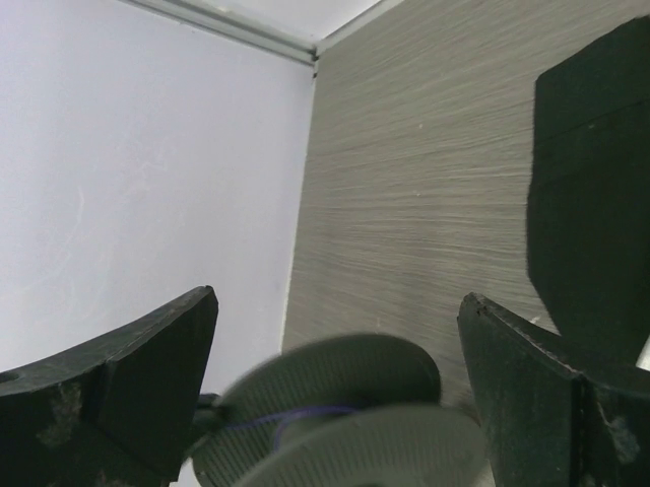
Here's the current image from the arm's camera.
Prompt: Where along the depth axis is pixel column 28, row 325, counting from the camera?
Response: 61.4 cm, roughly.

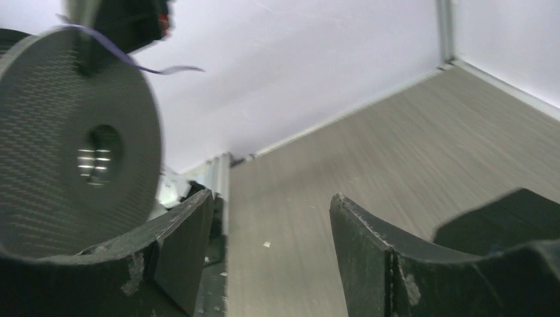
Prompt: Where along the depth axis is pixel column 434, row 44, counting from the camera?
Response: 80.9 cm, roughly.

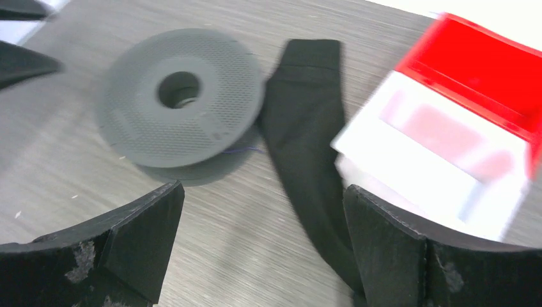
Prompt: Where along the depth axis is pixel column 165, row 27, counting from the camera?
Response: 45.9 cm, roughly.

